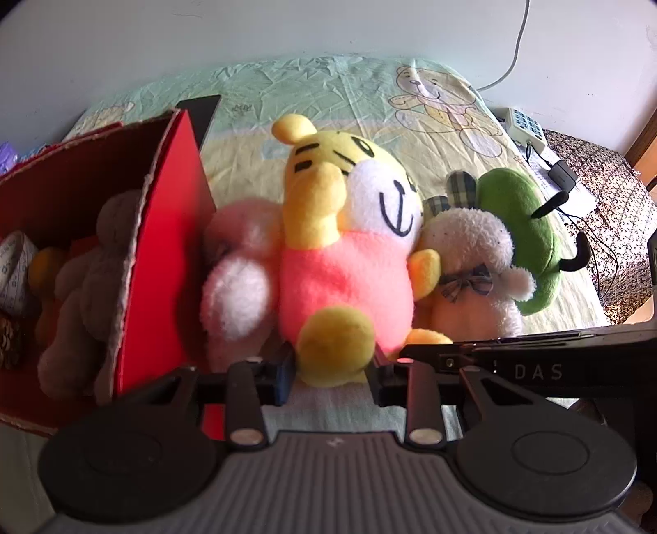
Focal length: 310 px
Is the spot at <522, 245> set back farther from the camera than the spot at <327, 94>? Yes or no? No.
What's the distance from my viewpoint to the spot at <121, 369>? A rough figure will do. 8 cm.
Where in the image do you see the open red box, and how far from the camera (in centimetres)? <164, 255>, 14 cm
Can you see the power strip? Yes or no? Yes.
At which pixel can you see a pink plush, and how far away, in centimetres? <238, 267>, 15 cm
